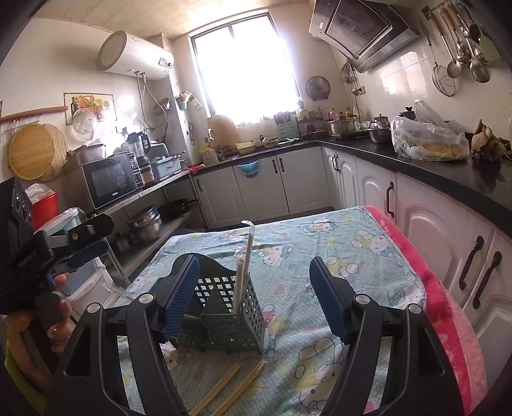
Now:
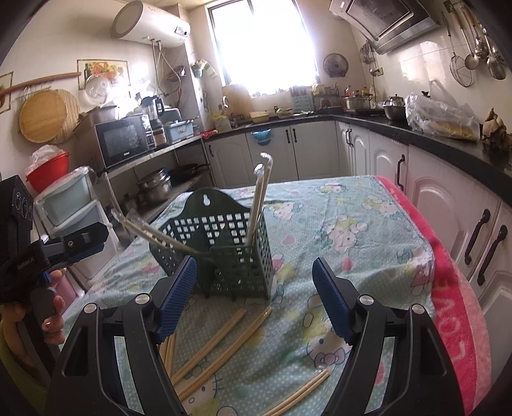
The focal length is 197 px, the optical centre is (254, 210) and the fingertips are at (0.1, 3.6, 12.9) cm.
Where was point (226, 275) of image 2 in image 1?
[218, 335]
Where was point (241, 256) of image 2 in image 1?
[230, 321]
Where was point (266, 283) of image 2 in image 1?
[258, 339]
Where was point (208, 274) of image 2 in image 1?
[202, 332]
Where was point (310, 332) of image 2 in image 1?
[303, 382]
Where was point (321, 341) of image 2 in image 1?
[312, 391]
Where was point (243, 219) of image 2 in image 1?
[230, 281]
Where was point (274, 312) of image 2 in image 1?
[267, 366]
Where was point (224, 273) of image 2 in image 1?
[216, 334]
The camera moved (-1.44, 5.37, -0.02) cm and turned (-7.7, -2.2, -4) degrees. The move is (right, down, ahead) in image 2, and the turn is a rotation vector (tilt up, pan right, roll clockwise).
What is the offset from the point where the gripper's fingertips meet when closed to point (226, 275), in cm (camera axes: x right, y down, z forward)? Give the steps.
Same point in image 1: (218, 335)
Lens distortion: too large to triangulate
Estimated depth ≈ 27.0 cm
Right of the camera ≈ -4.0 cm
Down from the camera ≈ 9.3 cm
From the fingertips = (right, down, depth) − fingertips = (-4.0, 9.3, 27.0) − (0.1, 3.6, 12.9) = (-4.1, 5.7, 14.1) cm
Would the fingertips close on that exact spot? no
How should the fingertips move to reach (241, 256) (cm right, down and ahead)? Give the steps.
Same point in image 1: (230, 321)
Lens distortion: too large to triangulate
Estimated depth ≈ 24.6 cm
Right of the camera = (x − centre x) × depth / focal length = (241 − 254) × 24.6 / 197 = -1.6 cm
Down from the camera = (y − centre y) × depth / focal length = (256 − 210) × 24.6 / 197 = 5.7 cm
From the fingertips = (right, down, depth) − fingertips = (-1.6, 5.7, 24.6) − (0.1, 3.6, 12.9) = (-1.7, 2.1, 11.7) cm
Would the fingertips close on that exact spot? no
